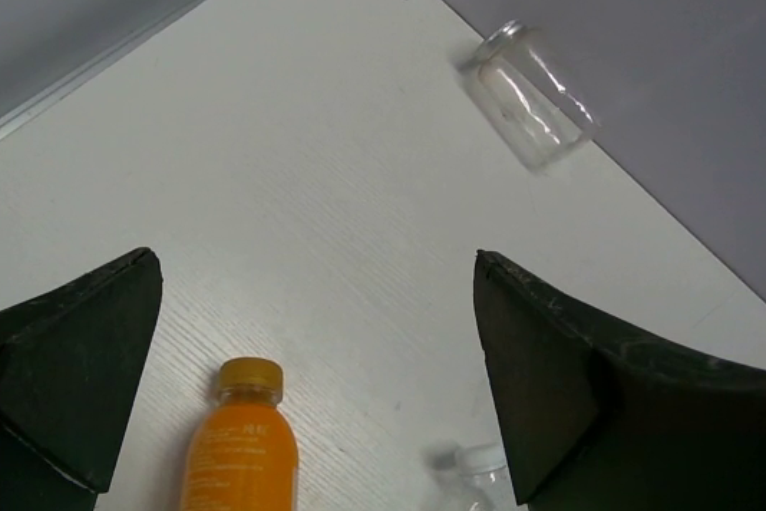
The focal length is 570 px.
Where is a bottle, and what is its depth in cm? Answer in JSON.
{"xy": [241, 460], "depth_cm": 29.1}
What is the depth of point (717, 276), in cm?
57.4
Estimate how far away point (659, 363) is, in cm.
7.4
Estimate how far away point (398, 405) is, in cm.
39.8
